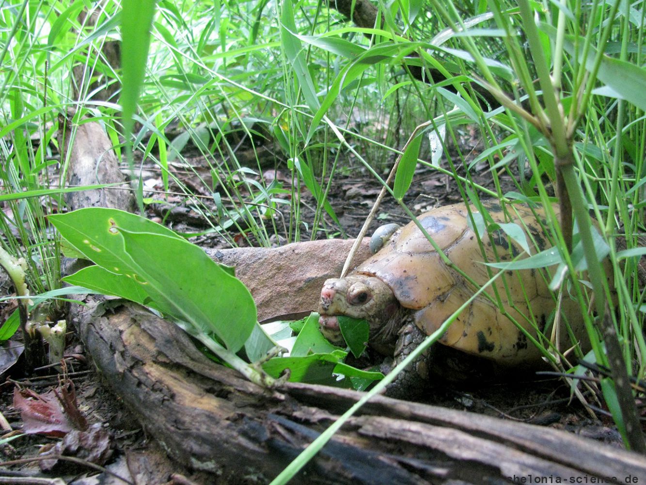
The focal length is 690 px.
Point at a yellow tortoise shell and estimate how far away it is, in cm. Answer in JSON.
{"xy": [455, 289], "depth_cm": 65.4}
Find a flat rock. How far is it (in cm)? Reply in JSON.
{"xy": [289, 273], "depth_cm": 75.0}
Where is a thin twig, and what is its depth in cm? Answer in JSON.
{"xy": [379, 199], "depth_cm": 66.2}
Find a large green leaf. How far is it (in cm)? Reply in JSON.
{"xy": [158, 271], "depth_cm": 46.8}
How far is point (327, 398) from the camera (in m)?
0.445
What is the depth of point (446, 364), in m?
0.659
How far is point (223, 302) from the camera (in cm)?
47.2
